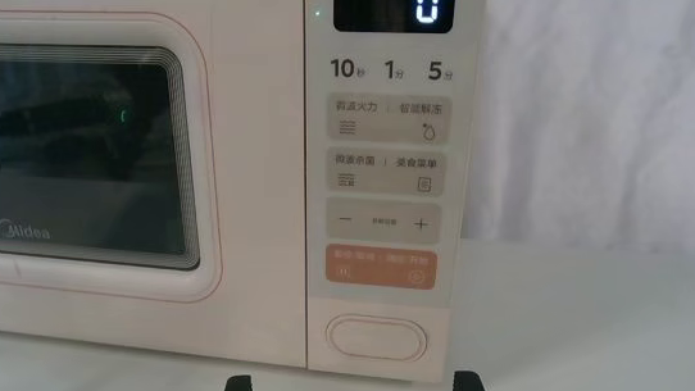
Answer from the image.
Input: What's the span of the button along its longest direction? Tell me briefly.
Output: Along its longest axis, the button measures 58 mm.
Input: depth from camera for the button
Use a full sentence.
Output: The photo places the button at a depth of 290 mm.
